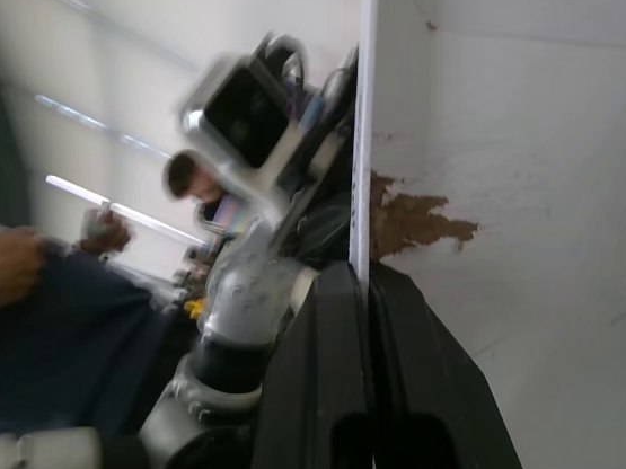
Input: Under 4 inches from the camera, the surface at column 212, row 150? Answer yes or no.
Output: no
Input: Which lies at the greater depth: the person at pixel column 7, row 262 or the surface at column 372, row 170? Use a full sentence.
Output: Looking at the person at pixel column 7, row 262 and the surface at column 372, row 170, the one further back is the person at pixel column 7, row 262.
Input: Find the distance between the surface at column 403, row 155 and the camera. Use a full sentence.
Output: The picture puts the surface at column 403, row 155 at a depth of 4.5 inches.
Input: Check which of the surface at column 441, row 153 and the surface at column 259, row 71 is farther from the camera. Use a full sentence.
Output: Between the surface at column 441, row 153 and the surface at column 259, row 71, the object deeper in the scene is the surface at column 259, row 71.
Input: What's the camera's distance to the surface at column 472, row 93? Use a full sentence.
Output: The range from the camera to the surface at column 472, row 93 is 4.7 inches.
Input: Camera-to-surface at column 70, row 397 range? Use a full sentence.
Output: From where the picture was taken, the surface at column 70, row 397 is about 34.9 inches away.
